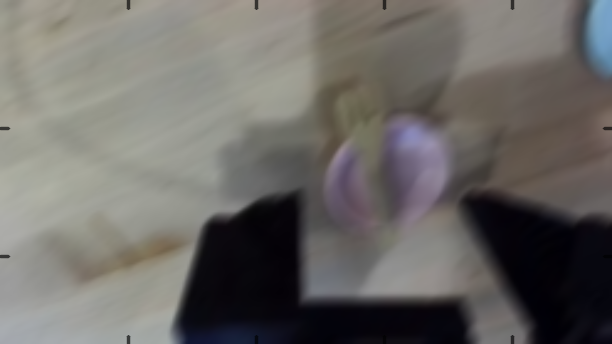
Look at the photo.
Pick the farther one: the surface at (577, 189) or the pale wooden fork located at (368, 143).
surface at (577, 189)

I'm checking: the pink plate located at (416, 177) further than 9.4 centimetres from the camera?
yes

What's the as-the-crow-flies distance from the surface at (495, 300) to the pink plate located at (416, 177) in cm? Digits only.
16.2

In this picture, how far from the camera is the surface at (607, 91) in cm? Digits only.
22.9

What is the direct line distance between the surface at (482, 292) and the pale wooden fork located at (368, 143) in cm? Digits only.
19.3

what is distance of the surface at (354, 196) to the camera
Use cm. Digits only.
23.2

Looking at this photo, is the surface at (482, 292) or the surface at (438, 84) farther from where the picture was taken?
surface at (482, 292)

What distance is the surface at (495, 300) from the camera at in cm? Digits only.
30.7

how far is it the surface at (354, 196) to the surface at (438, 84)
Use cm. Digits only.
8.6

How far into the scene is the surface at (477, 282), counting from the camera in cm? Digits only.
29.4

